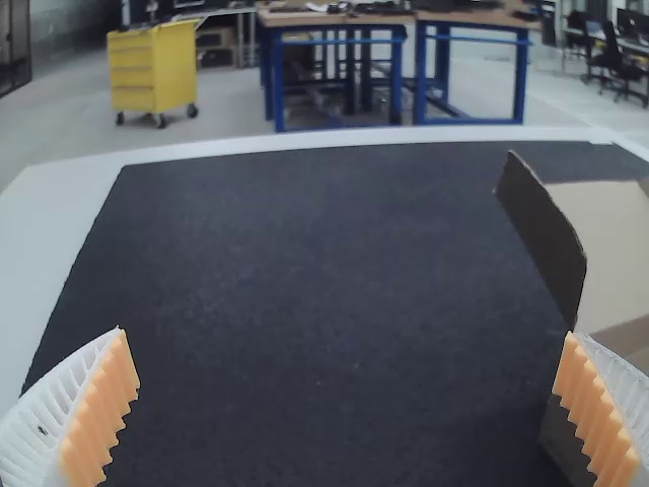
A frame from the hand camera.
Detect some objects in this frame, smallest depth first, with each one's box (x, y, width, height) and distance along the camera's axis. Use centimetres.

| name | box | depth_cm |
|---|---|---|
| cardboard box | [496, 152, 153, 335] | 36.9 |
| blue workbench | [259, 9, 154, 123] | 283.7 |
| yellow tool cabinet | [107, 20, 91, 109] | 390.0 |
| blue workbench | [413, 10, 118, 115] | 396.4 |
| black office chair | [602, 20, 47, 88] | 592.2 |
| black computer monitor | [617, 8, 18, 29] | 613.3 |
| black office chair | [581, 21, 28, 70] | 619.5 |
| cardboard box | [196, 26, 38, 23] | 644.9 |
| cardboard box | [199, 45, 39, 23] | 661.1 |
| black office chair | [566, 10, 22, 47] | 717.9 |

